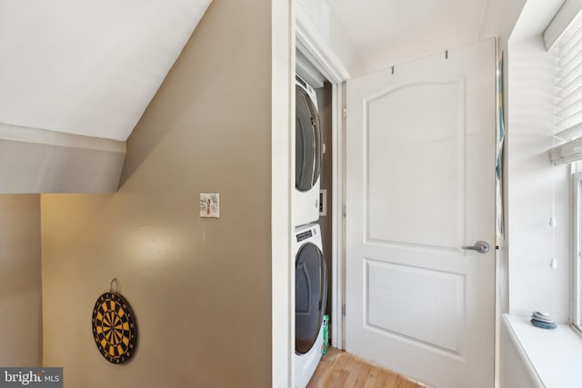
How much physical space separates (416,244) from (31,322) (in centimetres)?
271

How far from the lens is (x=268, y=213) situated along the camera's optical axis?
998mm

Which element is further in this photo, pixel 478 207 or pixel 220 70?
pixel 478 207

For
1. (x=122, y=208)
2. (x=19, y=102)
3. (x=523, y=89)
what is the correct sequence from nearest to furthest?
(x=19, y=102) < (x=523, y=89) < (x=122, y=208)

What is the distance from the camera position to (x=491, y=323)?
1427 mm

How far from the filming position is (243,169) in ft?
3.45

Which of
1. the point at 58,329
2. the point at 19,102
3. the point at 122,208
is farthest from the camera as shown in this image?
the point at 58,329

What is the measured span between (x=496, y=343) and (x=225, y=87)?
1.92 meters

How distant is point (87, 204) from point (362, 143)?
1.82 m

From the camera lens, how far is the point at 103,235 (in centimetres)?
151

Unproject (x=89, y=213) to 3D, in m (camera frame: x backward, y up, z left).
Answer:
(-1.57, -0.12, 1.22)

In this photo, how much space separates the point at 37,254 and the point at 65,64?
1581 millimetres

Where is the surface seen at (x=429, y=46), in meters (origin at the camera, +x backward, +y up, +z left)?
(-2.15, 1.22, -1.15)

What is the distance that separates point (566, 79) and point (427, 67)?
68 centimetres

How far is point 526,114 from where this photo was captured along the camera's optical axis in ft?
3.89

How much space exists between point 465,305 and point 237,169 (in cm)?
151

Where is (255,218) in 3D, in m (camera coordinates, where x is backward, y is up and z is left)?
(-1.03, -0.10, 0.14)

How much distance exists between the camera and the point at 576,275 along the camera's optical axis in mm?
1058

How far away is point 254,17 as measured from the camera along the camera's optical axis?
3.35 feet

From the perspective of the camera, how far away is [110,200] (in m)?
1.47

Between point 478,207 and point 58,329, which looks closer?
point 478,207

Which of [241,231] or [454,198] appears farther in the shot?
[454,198]

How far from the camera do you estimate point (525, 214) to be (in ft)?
3.85
